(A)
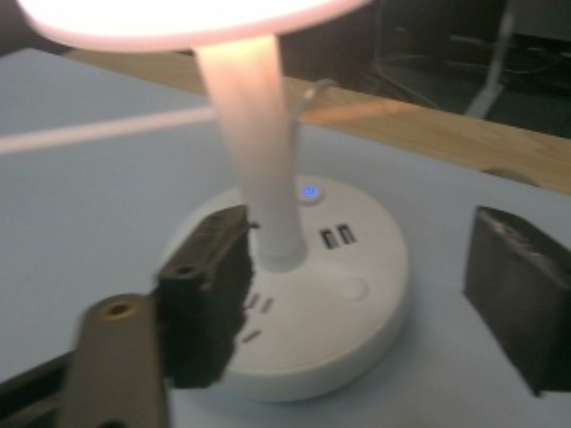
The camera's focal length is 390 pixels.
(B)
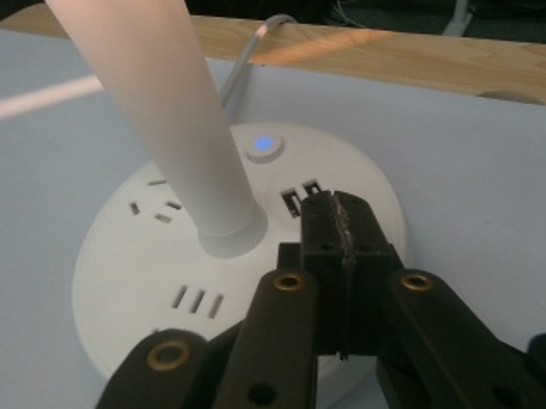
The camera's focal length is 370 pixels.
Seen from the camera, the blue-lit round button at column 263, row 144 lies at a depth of 6.0 inches.
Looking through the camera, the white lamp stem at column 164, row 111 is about 3.2 inches away.
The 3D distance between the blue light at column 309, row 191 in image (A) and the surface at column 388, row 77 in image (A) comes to 59.2 inches.
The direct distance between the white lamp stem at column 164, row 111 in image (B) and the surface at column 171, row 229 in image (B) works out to 2.5 inches.
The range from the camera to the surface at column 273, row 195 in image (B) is 5.4 inches.
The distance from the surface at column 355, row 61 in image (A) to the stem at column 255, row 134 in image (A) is 65.3 inches.
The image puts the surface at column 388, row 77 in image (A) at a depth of 61.0 inches.
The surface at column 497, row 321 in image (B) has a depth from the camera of 4.8 inches.
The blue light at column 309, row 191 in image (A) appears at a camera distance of 8.2 inches.
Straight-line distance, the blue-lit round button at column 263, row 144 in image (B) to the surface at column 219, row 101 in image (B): 2.4 inches.
